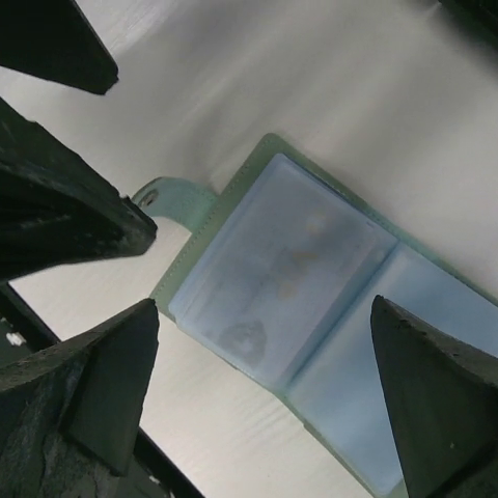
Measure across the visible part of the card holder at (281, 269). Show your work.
Real size ≈ 9.9 cm
Edge pixels: (256, 381), (392, 224)
Apparent size = sqrt((392 - 256)^2 + (381 - 224)^2) = 208 px
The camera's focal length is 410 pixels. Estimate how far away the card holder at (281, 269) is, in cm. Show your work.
Depth = focal length * real size / apparent size = 410 * 9.9 / 208 = 19.5 cm
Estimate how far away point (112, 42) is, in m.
0.192
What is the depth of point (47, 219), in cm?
9.8
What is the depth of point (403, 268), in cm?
18.2
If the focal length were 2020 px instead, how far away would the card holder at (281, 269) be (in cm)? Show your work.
Depth = focal length * real size / apparent size = 2020 * 9.9 / 208 = 96.1 cm
